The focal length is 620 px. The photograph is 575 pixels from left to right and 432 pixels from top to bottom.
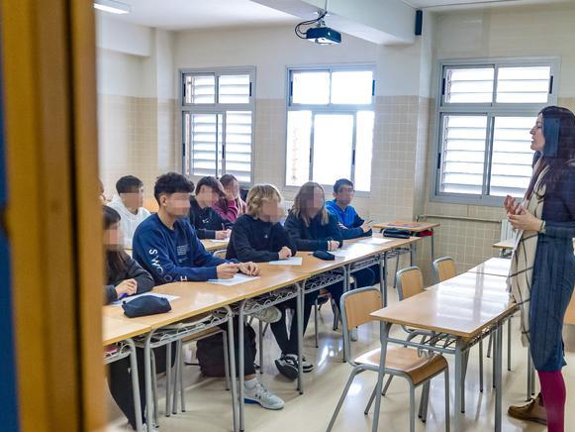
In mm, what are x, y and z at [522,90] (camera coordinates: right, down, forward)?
(2531, -1338, 6605)

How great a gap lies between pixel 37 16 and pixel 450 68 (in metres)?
6.85

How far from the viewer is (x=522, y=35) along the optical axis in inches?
257

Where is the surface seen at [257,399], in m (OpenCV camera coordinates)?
(-0.18, 1.16, 3.85)

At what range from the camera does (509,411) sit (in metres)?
3.65

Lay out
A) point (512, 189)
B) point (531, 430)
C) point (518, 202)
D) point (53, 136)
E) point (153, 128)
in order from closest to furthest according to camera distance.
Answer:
point (53, 136)
point (518, 202)
point (531, 430)
point (512, 189)
point (153, 128)

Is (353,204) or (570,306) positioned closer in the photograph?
(570,306)

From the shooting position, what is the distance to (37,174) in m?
0.79

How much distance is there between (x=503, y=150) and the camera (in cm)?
678

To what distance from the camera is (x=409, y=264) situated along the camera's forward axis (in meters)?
6.87

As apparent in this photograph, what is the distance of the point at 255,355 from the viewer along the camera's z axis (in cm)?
437

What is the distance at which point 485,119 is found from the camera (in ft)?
22.6

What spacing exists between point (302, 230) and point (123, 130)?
513 cm

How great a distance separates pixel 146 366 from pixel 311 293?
2.06 m

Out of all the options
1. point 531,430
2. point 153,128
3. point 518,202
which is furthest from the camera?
point 153,128

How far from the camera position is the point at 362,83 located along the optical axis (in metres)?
7.81

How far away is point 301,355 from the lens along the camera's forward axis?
3992mm

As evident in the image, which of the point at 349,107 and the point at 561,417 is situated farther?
the point at 349,107

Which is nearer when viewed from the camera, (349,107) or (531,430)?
(531,430)

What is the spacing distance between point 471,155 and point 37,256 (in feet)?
22.1

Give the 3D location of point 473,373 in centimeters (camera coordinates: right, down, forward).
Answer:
(135, 113, 433)

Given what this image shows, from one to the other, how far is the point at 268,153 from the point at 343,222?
2667mm

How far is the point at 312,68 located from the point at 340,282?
396 centimetres
